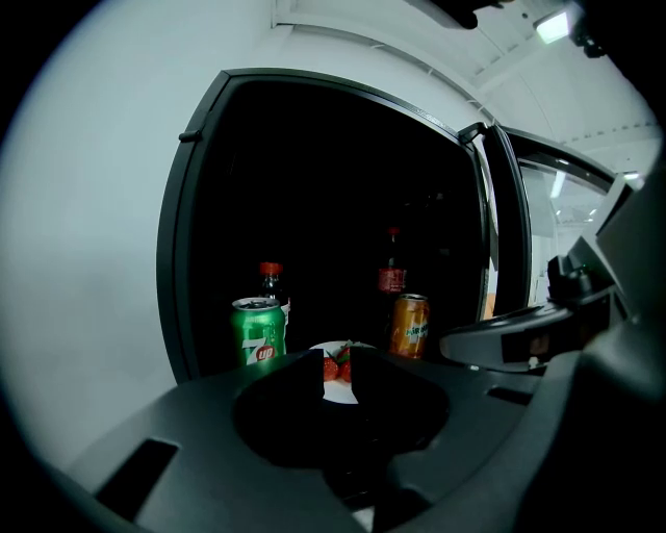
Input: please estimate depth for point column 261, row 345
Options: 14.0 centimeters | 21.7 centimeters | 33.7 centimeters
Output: 14.0 centimeters
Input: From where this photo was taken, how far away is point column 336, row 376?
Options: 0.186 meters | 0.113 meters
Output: 0.186 meters
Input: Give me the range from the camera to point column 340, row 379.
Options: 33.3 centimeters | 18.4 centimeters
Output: 18.4 centimeters
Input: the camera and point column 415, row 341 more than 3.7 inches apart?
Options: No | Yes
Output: Yes
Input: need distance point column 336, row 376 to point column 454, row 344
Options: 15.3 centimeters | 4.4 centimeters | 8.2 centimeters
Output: 15.3 centimeters
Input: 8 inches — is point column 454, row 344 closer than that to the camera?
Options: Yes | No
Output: Yes
